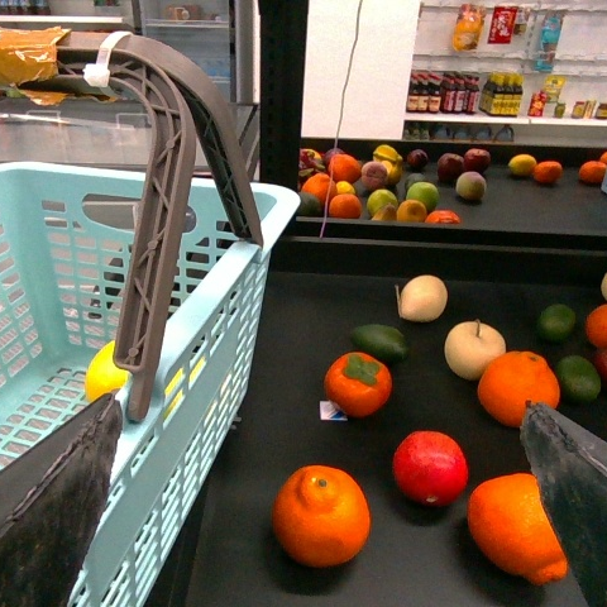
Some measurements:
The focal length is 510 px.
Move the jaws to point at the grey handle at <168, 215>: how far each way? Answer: The move is 4.7 cm left and 0.8 cm up.
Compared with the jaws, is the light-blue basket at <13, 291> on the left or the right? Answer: Easy: left.
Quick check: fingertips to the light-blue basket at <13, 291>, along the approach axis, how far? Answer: 33.3 cm along the approach axis.
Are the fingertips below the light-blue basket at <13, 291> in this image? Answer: Yes.
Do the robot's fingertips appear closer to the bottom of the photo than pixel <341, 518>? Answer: No.
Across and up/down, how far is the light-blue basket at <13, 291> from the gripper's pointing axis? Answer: The in-plane displacement from the gripper axis to the light-blue basket at <13, 291> amounts to 25.1 cm left and 14.9 cm down.
